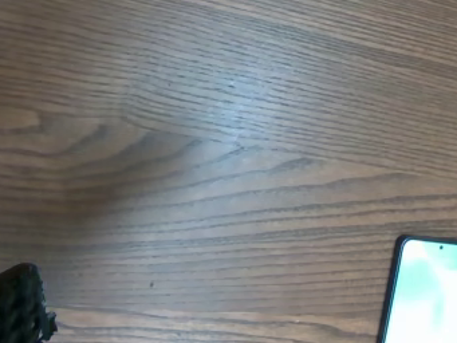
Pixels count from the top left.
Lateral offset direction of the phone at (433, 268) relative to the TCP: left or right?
Right, as far as I can tell.
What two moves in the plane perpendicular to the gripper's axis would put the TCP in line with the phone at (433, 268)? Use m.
Move the gripper 0.144 meters right and 0.181 meters down.
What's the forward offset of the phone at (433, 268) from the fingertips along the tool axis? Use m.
Looks like 0.199 meters.
